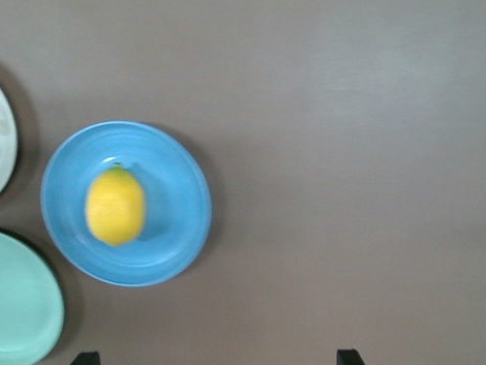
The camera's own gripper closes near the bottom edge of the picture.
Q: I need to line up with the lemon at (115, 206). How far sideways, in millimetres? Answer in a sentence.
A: The lateral move that lines the hand up with the lemon at (115, 206) is 128 mm to the left.
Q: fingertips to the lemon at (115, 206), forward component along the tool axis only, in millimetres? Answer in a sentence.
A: The approach-axis offset between the TCP and the lemon at (115, 206) is 274 mm.
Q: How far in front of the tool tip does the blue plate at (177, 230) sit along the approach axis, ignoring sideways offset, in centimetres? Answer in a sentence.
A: The forward offset of the blue plate at (177, 230) from the gripper's fingertips along the tool axis is 32 cm.
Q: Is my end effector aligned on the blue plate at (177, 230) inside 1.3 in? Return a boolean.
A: false
